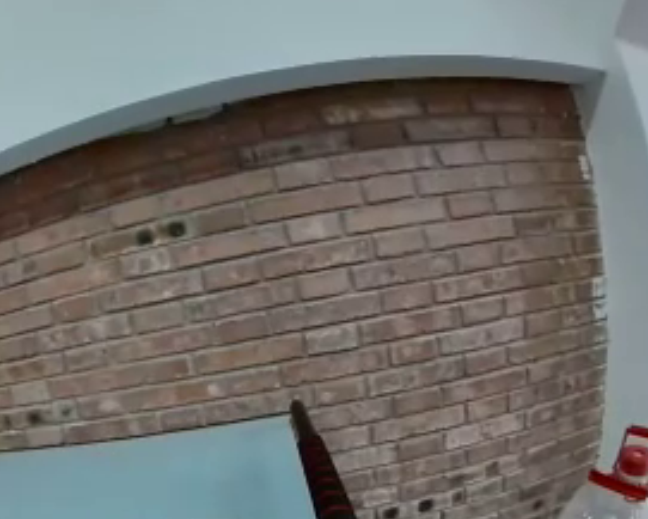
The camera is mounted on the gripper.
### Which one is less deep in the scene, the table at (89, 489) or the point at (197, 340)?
The table at (89, 489)

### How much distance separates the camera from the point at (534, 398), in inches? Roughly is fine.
33 inches

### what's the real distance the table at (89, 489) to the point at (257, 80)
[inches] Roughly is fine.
31 inches

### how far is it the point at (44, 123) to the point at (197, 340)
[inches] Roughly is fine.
21 inches

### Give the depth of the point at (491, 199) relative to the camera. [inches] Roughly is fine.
33 inches

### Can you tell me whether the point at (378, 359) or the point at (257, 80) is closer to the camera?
The point at (257, 80)

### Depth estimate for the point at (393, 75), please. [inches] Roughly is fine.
29 inches

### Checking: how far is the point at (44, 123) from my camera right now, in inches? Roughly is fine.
21 inches

